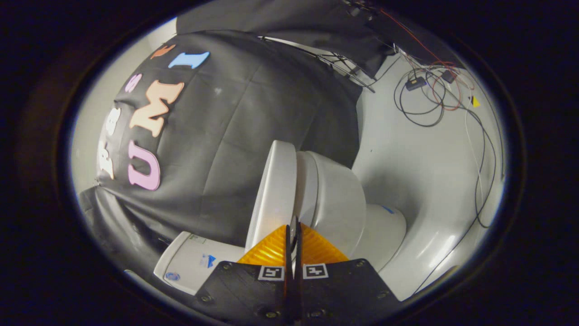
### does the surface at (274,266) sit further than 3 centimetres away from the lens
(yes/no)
yes

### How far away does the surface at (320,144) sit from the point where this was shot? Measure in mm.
It's about 692 millimetres away.

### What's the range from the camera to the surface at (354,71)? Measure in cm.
About 84.6 centimetres.

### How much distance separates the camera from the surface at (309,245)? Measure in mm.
Close to 100 millimetres.

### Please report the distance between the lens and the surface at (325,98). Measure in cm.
The depth is 67.1 centimetres.

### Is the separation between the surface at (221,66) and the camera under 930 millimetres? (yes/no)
yes

